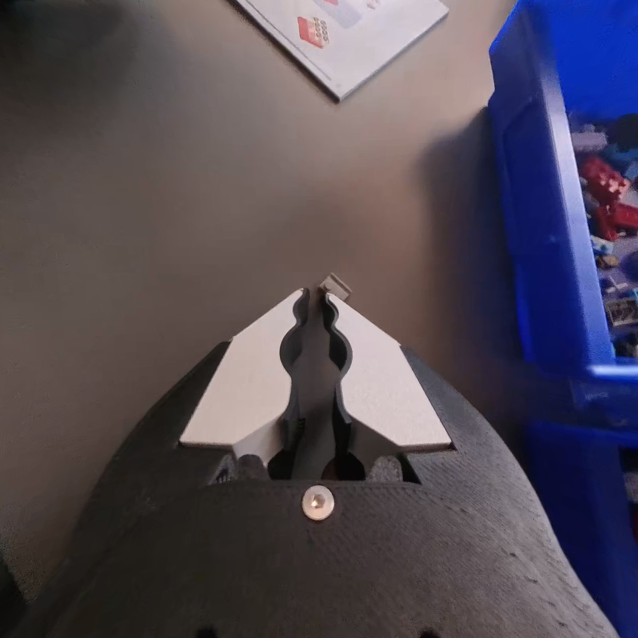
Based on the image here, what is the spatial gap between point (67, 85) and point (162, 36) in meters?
0.065

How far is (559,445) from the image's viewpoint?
117 millimetres

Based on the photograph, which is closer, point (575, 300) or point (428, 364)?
point (575, 300)

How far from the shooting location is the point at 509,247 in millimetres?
170

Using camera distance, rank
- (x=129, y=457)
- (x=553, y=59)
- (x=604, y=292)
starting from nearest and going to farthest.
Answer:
(x=129, y=457), (x=553, y=59), (x=604, y=292)

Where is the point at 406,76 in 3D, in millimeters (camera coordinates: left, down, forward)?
(-62, -172, 190)

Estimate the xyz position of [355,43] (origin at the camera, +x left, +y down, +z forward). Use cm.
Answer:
(-2.6, -19.2, 18.7)

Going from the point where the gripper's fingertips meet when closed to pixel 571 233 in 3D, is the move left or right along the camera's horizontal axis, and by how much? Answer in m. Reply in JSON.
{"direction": "right", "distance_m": 0.116}

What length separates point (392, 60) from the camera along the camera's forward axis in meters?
0.190

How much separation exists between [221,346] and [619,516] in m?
0.162

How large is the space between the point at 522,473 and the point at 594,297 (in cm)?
10.5

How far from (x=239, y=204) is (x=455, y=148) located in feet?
0.503

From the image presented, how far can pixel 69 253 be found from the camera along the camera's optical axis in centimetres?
14.1

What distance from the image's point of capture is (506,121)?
153 mm

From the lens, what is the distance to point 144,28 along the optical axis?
168mm

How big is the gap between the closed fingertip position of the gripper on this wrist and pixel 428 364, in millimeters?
78

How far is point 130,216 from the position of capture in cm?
14.9

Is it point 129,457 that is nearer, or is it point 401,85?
point 129,457

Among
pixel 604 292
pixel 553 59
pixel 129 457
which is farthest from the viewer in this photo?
pixel 604 292

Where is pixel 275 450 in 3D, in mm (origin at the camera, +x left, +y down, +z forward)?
(12, 36, 73)

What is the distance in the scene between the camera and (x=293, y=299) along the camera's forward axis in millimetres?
122

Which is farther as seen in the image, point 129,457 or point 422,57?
point 422,57

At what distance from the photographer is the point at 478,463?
62 mm

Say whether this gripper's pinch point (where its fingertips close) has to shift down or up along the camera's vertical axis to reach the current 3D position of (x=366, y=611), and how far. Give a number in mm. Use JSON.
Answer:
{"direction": "down", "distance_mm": 57}

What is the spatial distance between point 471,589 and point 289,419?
4.6 cm

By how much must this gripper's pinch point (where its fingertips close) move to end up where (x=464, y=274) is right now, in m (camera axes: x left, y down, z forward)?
(-0.094, -0.013, 0.018)
